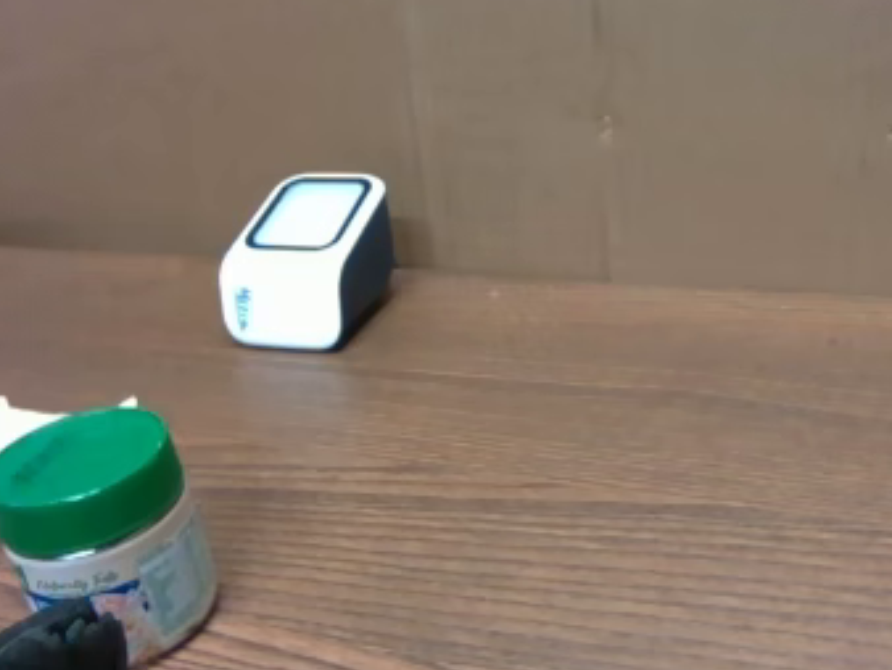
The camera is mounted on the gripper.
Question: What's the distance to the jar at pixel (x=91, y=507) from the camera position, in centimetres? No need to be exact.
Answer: That's 30 cm.

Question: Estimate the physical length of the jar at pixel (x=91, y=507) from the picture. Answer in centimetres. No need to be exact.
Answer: 10 cm end to end.

